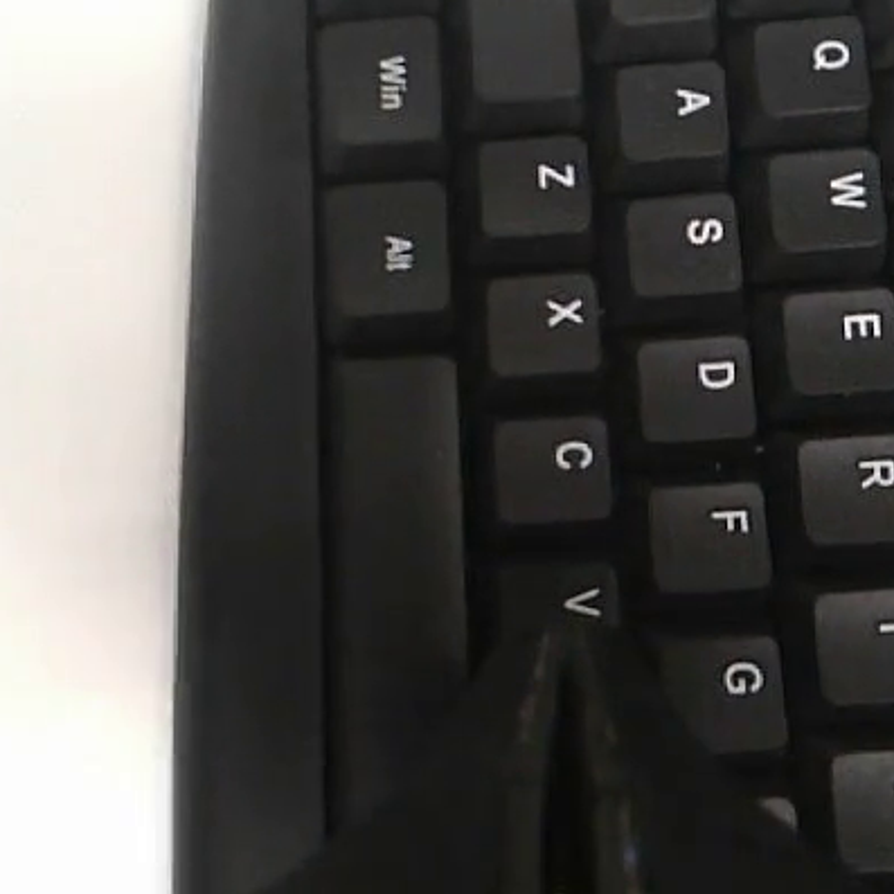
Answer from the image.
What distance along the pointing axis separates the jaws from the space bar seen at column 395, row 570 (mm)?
About 23 mm.
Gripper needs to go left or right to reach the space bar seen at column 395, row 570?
Left.
